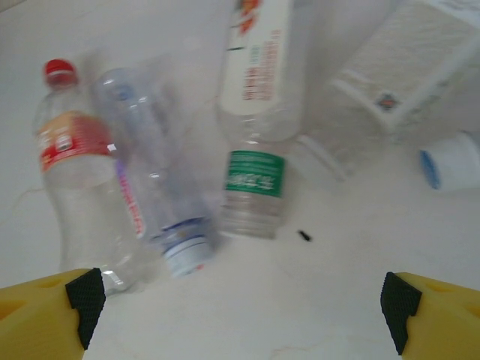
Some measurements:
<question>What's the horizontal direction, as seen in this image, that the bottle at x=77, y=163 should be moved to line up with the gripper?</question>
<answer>right</answer>
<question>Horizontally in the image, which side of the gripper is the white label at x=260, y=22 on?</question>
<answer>right</answer>
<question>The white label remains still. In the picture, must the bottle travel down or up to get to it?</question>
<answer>up</answer>
